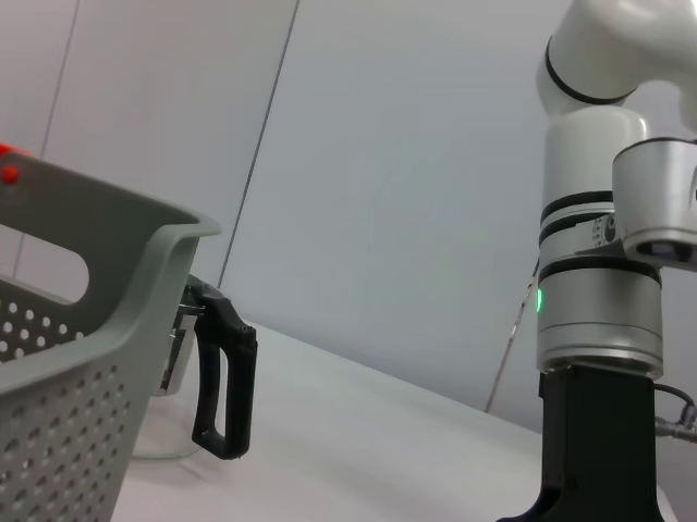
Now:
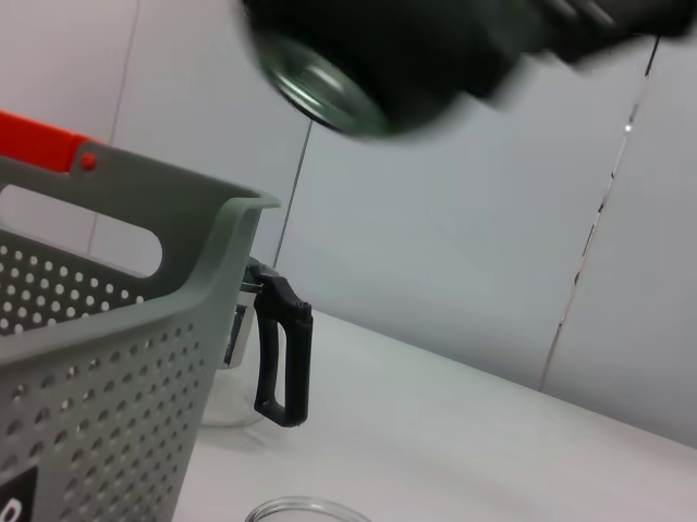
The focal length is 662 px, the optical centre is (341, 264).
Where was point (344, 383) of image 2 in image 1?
[290, 406]
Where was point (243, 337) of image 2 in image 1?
[182, 362]
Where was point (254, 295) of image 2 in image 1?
[194, 318]
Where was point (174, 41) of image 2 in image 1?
[117, 46]
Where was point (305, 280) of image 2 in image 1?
[252, 294]
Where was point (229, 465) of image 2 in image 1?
[162, 503]
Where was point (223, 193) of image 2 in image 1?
[158, 216]
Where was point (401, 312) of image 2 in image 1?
[350, 330]
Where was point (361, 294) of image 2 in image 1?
[309, 310]
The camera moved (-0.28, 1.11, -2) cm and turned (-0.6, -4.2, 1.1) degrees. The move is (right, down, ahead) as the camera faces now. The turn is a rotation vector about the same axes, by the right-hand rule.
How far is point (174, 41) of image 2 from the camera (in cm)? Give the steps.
Same point in image 1: (117, 46)
Lens distortion: small
With the camera's turn undone = (117, 46) rotated by (0.6, 4.2, -1.1) degrees = (165, 47)
Parallax in x = 165 - 174 = -9 px, too small to triangulate
Estimated depth ≈ 60.5 cm
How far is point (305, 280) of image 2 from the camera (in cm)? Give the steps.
Same point in image 1: (252, 294)
Lens distortion: small
With the camera's turn undone = (252, 294) rotated by (0.6, 4.2, -1.1) degrees = (302, 288)
Parallax in y = 288 - 280 = 8 px, too small to triangulate
Estimated depth ≈ 90.7 cm
